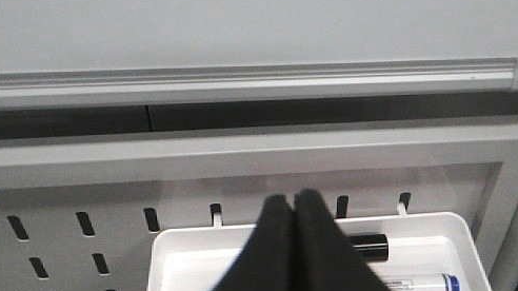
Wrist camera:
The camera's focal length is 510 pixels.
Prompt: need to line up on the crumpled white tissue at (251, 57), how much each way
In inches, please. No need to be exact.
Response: Not in view.

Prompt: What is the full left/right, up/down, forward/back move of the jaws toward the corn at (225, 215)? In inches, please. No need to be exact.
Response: No corn in this image.

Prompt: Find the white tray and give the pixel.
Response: (470, 267)

